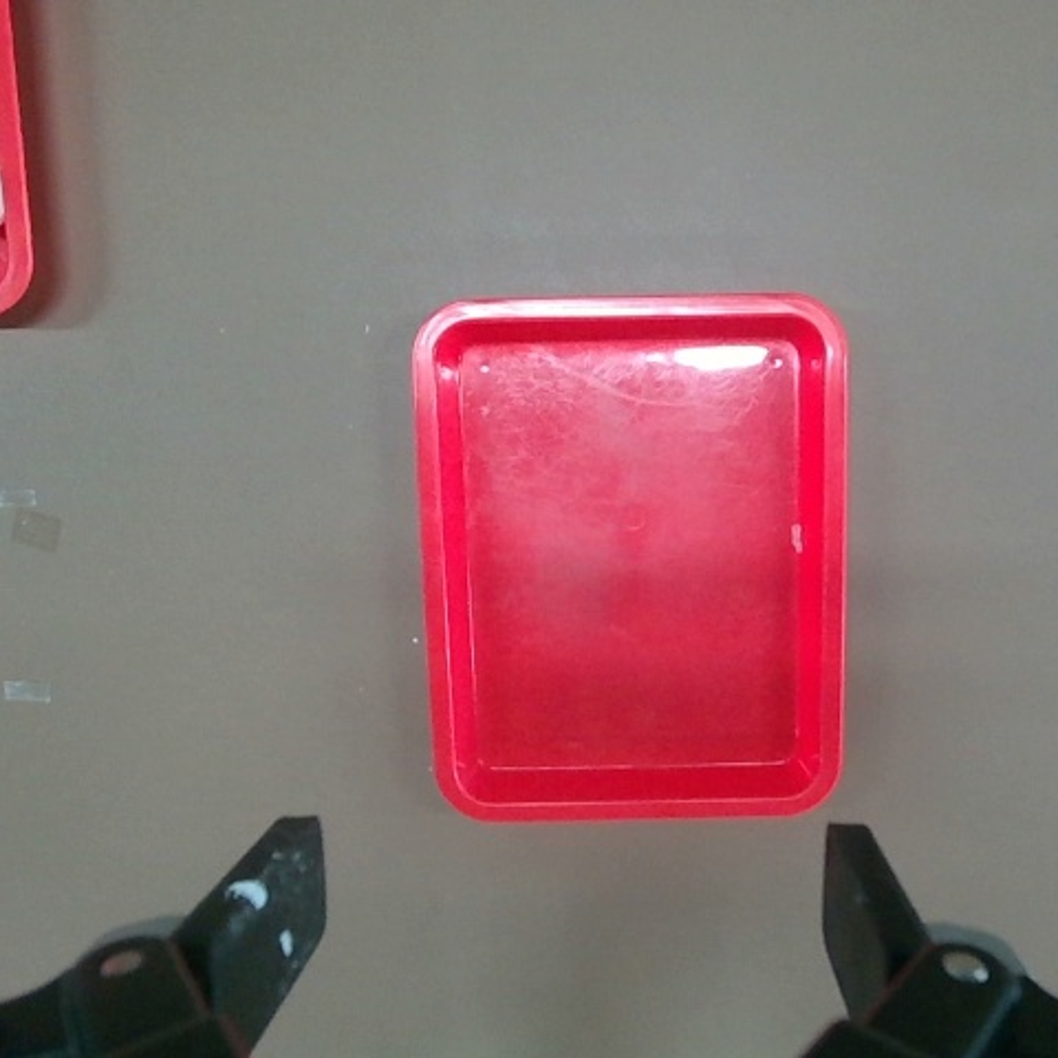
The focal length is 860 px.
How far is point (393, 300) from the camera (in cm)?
54.2
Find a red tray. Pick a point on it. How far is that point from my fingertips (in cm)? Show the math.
Where the fingertips would meet: at (584, 842), depth ≈ 16.4 cm
Red tray: at (444, 660), depth ≈ 54.2 cm
Ahead = object depth - fingertip depth = 54.2 - 16.4 = 37.8 cm
Right of the fingertips ≈ -11.4 cm
Down from the fingertips ≈ 2.1 cm
Distance = √(ahead² + right² + down²) = √(37.8² + (-11.4)² + 2.1²) = 39.5 cm
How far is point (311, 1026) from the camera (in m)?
0.608
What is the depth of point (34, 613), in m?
0.569
